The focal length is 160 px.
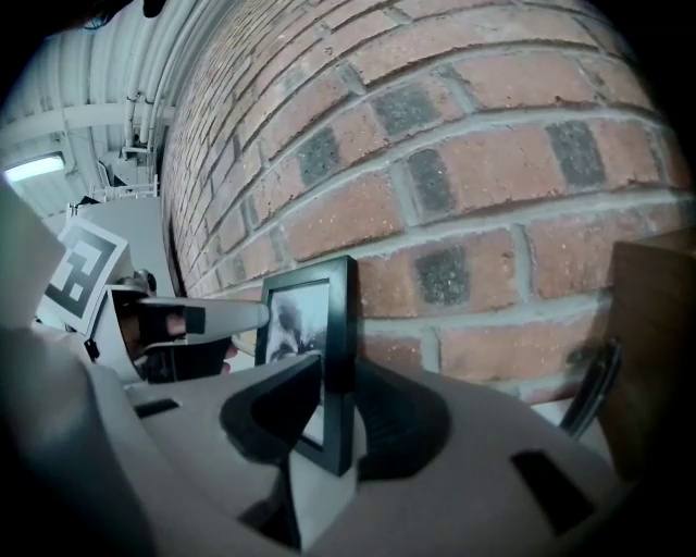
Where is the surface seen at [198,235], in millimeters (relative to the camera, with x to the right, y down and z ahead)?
(-369, -112, 341)

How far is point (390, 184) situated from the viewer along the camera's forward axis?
95 millimetres

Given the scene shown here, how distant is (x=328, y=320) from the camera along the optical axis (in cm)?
11.6

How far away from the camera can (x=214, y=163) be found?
22.0 centimetres

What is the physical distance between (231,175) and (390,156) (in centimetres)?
23.3

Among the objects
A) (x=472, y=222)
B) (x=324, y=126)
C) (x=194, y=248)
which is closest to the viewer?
(x=472, y=222)

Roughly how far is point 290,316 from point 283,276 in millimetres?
36

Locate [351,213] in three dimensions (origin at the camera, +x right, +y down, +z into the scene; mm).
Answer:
(8, -47, 114)

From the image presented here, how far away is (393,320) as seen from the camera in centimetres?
11.6

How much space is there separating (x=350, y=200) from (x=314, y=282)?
0.067 meters

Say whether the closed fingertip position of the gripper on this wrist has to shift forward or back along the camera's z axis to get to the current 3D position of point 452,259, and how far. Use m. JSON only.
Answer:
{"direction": "back", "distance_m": 0.020}

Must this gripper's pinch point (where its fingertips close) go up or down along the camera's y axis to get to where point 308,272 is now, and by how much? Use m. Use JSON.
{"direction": "up", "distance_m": 0.058}

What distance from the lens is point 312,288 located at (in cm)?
12.8

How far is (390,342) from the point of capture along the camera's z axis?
122 millimetres

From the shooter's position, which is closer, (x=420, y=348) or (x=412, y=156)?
(x=412, y=156)

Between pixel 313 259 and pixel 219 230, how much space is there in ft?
0.765

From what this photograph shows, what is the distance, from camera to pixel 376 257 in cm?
11.2

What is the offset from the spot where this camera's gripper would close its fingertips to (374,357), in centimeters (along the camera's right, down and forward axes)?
(3.7, 1.6, 2.8)

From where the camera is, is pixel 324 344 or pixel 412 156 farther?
pixel 324 344

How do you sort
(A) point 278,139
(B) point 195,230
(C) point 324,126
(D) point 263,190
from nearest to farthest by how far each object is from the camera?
(C) point 324,126 < (A) point 278,139 < (D) point 263,190 < (B) point 195,230

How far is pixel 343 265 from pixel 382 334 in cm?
6.2

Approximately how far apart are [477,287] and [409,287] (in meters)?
0.043

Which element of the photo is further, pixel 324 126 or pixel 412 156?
pixel 324 126

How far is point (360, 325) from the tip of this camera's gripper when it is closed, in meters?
0.039

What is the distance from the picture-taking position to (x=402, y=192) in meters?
0.092

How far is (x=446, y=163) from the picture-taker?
0.242ft

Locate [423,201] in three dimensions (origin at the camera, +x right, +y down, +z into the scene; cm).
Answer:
(5.0, -4.6, 8.7)
